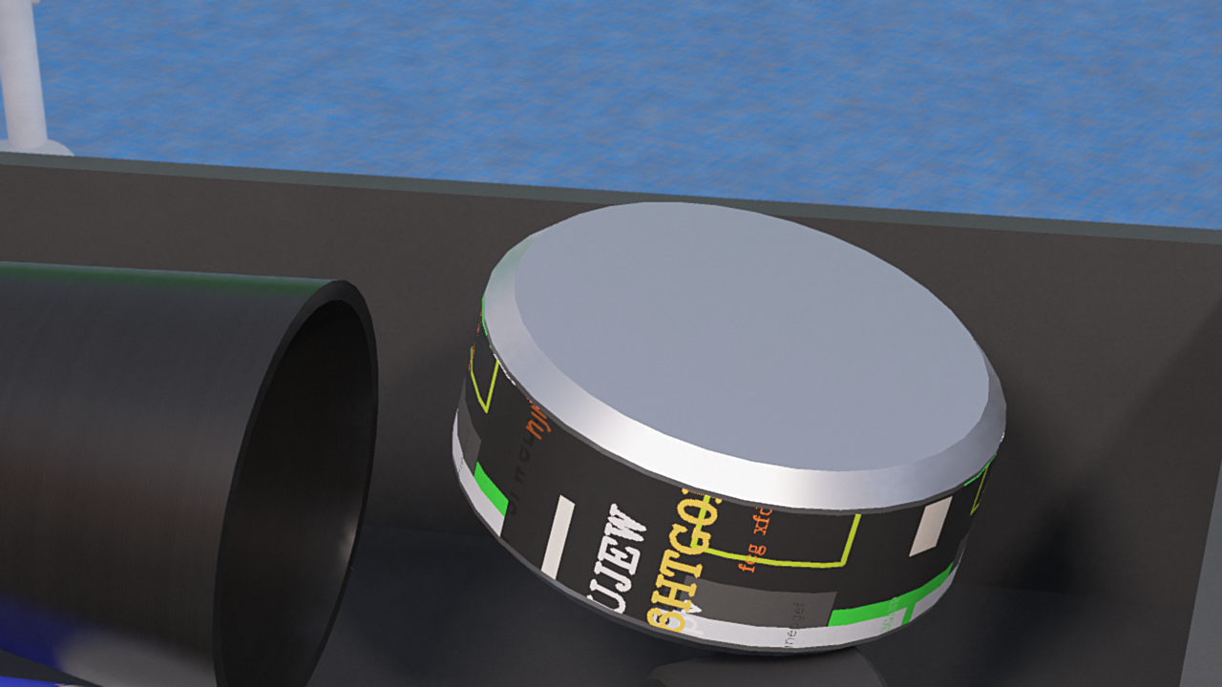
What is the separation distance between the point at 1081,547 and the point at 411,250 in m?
0.137

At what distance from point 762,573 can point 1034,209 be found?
9.283 ft

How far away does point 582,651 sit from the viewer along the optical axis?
526mm

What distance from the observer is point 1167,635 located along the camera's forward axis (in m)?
0.524

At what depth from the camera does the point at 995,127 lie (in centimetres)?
347.3

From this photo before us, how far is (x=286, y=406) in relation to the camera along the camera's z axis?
0.459 metres

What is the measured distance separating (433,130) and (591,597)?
10.232 ft

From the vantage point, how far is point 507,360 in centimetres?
43.8

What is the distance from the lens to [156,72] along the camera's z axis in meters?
3.782

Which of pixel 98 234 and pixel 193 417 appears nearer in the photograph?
pixel 193 417

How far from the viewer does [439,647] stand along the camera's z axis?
52.9 cm

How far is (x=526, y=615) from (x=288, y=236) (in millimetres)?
87

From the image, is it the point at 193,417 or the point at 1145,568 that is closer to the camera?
the point at 193,417

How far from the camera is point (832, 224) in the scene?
523 millimetres

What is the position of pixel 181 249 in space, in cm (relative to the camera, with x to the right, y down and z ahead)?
(-8.4, -1.8, 56.2)

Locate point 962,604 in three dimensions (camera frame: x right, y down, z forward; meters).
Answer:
(0.066, 0.049, 0.537)

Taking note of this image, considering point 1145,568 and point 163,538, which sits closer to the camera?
point 163,538

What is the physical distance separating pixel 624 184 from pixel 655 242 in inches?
112.85

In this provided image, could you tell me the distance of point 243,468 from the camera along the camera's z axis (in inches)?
18.19

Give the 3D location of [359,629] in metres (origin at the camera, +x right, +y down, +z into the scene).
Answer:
(-0.047, 0.053, 0.536)

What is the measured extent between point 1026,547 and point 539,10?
11.444 ft
